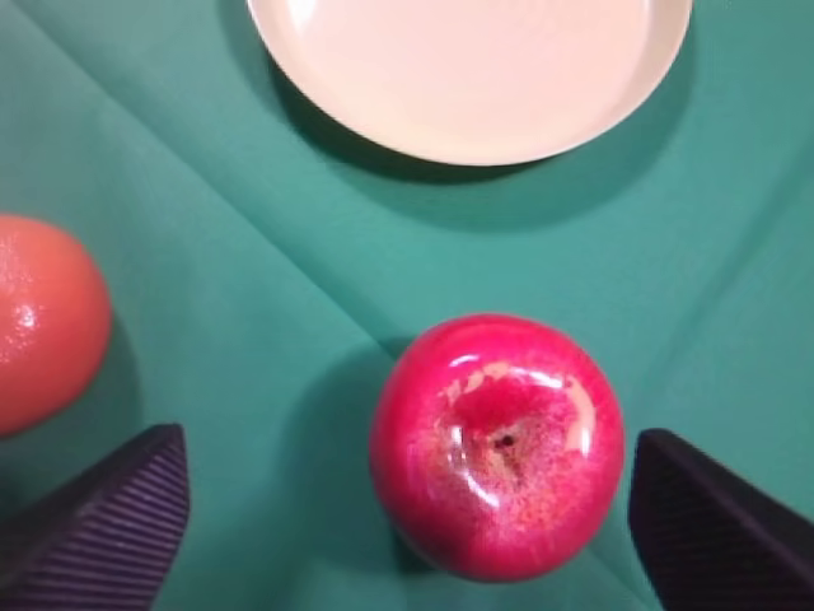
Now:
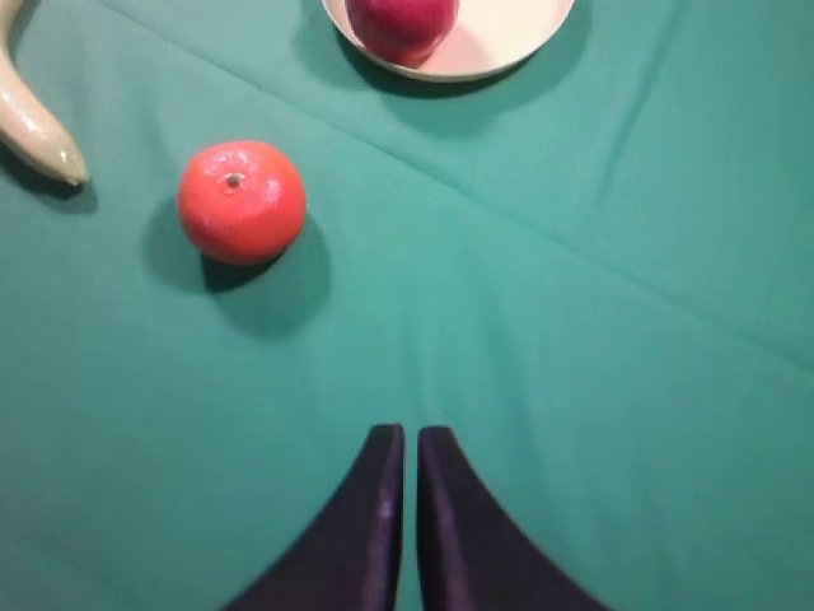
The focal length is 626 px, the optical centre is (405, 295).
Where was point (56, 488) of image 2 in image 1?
out of view
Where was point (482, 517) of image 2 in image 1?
on the gripper
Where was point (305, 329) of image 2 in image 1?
hidden
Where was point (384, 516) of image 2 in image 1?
on the gripper
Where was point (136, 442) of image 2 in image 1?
out of view
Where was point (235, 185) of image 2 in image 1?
out of view
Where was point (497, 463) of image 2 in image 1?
out of view
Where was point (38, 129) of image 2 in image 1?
out of view
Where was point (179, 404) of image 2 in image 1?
out of view
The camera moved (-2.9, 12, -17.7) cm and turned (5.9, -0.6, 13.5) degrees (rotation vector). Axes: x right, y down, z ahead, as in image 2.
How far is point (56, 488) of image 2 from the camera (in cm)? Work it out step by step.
In image 1: out of view, so can't triangulate
Depth by eye ≈ 35.8 cm
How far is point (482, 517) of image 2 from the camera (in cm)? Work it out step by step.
In image 1: it moves with the camera, so can't triangulate
Depth by eye ≈ 8.5 cm
